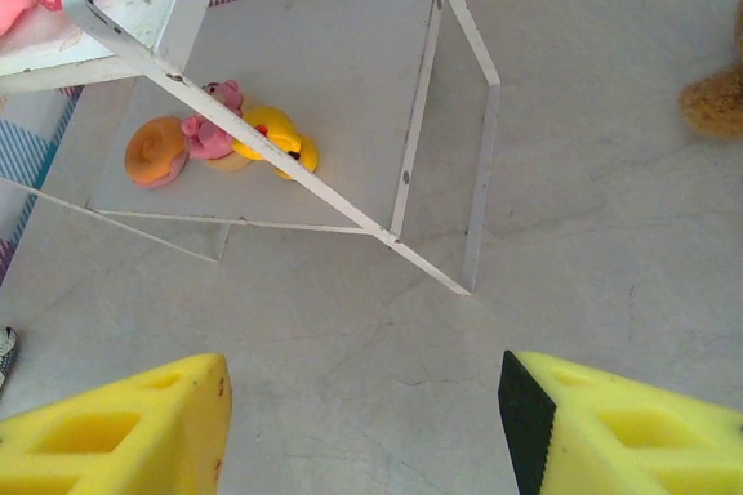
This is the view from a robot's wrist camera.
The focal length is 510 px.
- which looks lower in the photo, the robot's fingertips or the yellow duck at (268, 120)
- The robot's fingertips
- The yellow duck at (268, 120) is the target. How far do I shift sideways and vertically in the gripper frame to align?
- Left 5.4 centimetres; down 2.3 centimetres
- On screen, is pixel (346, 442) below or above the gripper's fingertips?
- Below
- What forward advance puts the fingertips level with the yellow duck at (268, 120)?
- 21.4 centimetres
